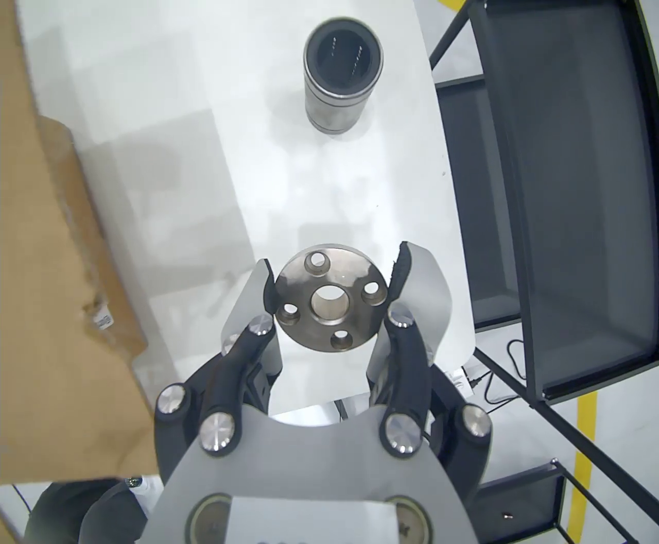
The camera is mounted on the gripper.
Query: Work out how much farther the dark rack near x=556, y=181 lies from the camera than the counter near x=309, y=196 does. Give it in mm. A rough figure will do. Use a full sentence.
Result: In this image, the dark rack near x=556, y=181 is behind the counter near x=309, y=196 by roughly 184mm.
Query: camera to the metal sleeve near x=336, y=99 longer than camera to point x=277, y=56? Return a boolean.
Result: False
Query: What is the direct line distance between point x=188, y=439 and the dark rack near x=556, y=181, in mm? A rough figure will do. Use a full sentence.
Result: The distance from point x=188, y=439 to the dark rack near x=556, y=181 is 616mm.
